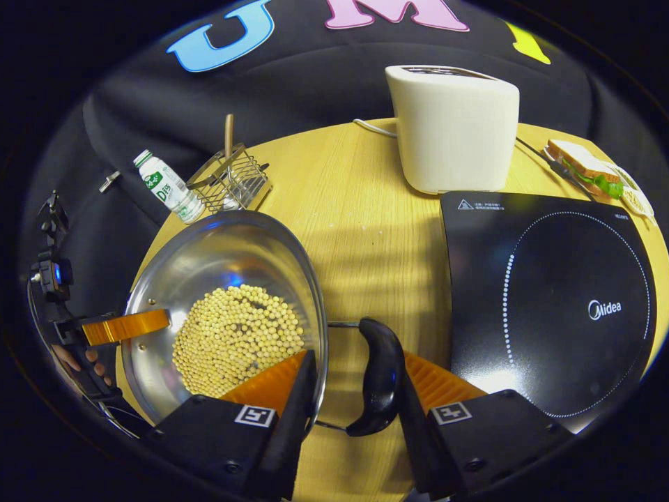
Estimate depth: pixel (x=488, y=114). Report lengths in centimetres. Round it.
In camera coordinates, pixel (x=488, y=114) has a depth of 13 cm.
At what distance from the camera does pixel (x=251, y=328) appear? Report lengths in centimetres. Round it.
The camera depth at pixel (x=251, y=328) is 20 cm.
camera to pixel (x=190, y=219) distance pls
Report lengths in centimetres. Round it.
In camera coordinates, pixel (x=190, y=219) has a depth of 37 cm.
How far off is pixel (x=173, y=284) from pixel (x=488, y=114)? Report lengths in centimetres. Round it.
A string stretched from pixel (x=488, y=114) to pixel (x=173, y=284) would measure 39 cm.
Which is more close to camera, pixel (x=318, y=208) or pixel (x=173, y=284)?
Between pixel (x=318, y=208) and pixel (x=173, y=284), the one closer to the camera is pixel (x=173, y=284).
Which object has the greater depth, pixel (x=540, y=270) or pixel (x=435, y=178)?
For pixel (x=540, y=270) versus pixel (x=435, y=178), the deeper object is pixel (x=435, y=178).
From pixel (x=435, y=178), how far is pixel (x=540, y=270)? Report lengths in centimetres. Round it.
The direct distance between pixel (x=435, y=178) and pixel (x=540, y=270) works out to 16 cm.
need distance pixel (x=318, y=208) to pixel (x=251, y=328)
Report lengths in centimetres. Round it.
From pixel (x=318, y=208) to pixel (x=251, y=328) it is 19 cm.
